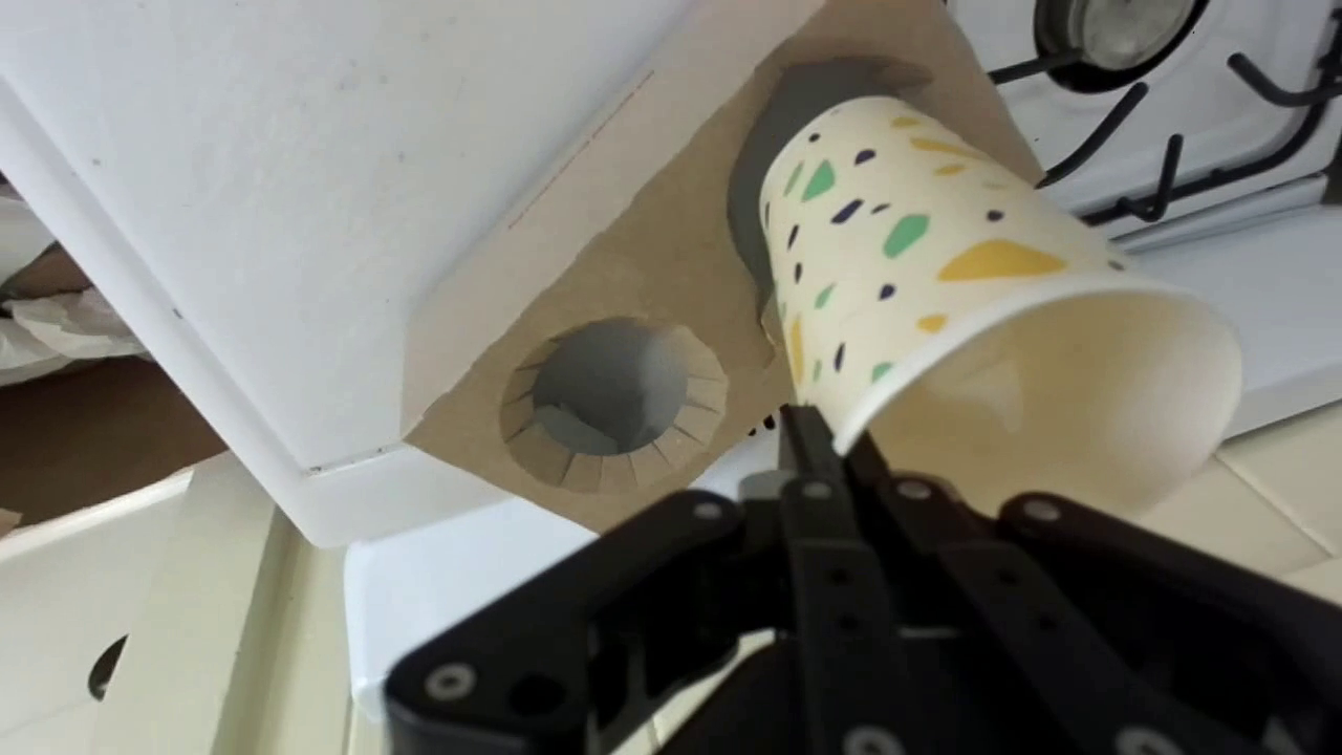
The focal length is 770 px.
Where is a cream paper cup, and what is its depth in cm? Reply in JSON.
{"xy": [912, 263], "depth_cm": 15.7}
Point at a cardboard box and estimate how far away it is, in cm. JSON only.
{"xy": [682, 263], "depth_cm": 24.9}
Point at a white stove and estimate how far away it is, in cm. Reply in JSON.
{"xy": [1227, 142], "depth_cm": 42.4}
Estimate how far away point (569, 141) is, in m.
0.29
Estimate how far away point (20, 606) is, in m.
0.65
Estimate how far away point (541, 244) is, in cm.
26.1
